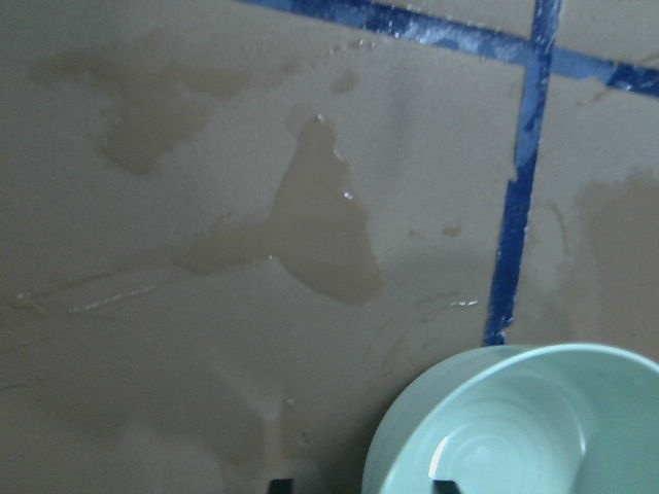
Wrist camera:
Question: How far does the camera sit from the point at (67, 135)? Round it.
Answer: 0.15 m.

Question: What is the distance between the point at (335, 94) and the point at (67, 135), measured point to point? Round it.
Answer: 0.09 m.

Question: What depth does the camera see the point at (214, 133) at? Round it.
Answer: 0.16 m.

